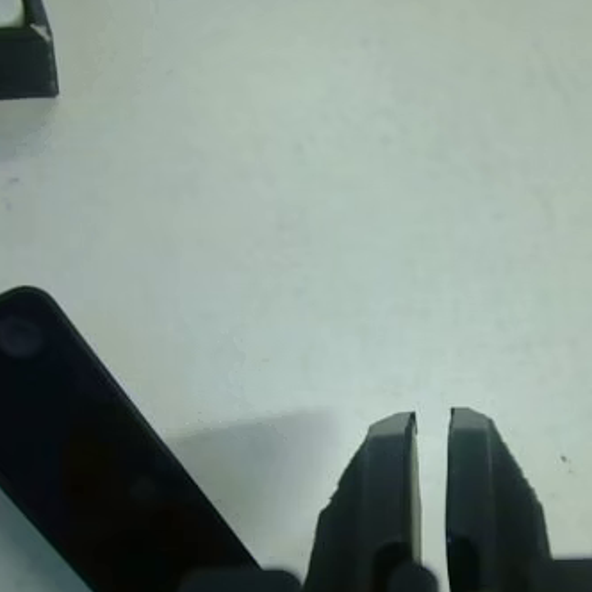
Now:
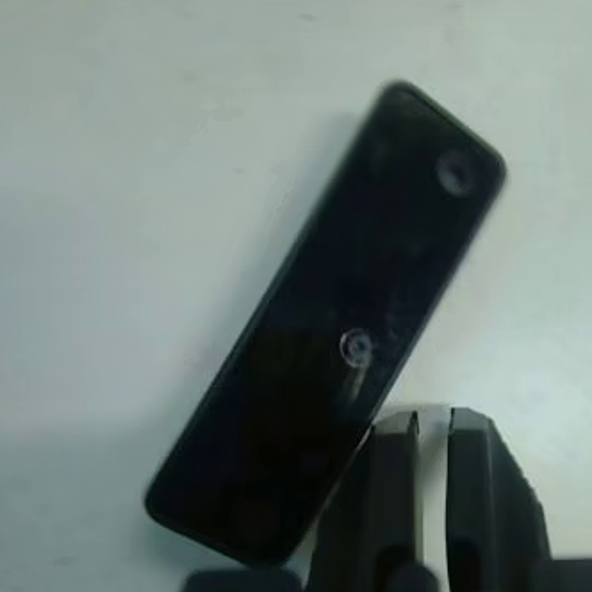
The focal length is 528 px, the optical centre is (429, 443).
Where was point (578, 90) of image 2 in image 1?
[164, 240]
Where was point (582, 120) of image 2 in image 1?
[173, 267]
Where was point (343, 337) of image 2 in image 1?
moved
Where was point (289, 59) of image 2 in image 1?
out of view
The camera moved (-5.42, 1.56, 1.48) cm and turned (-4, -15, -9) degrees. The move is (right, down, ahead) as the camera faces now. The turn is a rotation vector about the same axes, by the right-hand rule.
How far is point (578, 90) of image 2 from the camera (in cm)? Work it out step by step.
In image 1: (164, 240)
Lens distortion: small
Corrected for the turn = (164, 240) rotated by (4, 15, 9) degrees = (349, 188)
Shift in x = 349 - 578 = -229 px
Pixels from centre = 349 - 429 = -80 px
Depth = (focal length × move right - pixels from centre × move ahead) / shift = (528 × (-5.42) - (-80) × 1.48) / (-229) = (-2861.76 - (-118.4)) / (-229) = -2743.36 / (-229) = 12.0 cm
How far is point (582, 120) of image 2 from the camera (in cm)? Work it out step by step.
In image 1: (173, 267)
Lens distortion: small
Corrected for the turn = (173, 267) rotated by (4, 15, 9) degrees = (354, 215)
Shift in x = 354 - 582 = -228 px
Pixels from centre = 354 - 429 = -75 px
Depth = (focal length × move right - pixels from centre × move ahead) / shift = (528 × (-5.42) - (-75) × 1.48) / (-228) = (-2861.76 - (-111)) / (-228) = -2750.76 / (-228) = 12.1 cm
